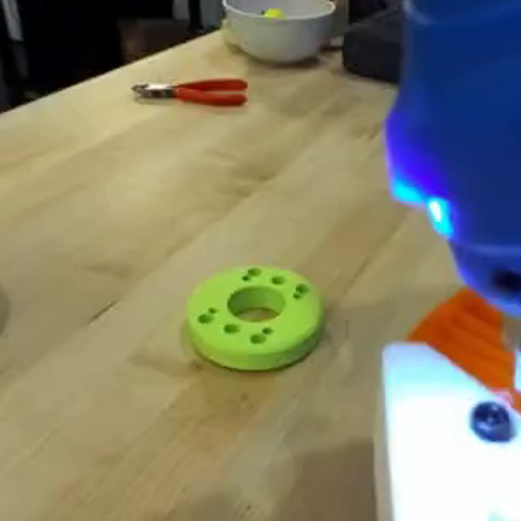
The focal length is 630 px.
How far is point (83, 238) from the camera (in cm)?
49.1
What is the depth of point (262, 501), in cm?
31.6
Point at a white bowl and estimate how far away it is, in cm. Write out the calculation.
Pixel: (282, 40)
Edge pixels: (231, 26), (330, 26)
Size in pixels = 330 - 231 = 99 px
True size ~ 13.2 cm
Depth = focal length * true size / size in pixels = 630 * 13.2 / 99 = 84.0 cm
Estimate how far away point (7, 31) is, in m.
2.459
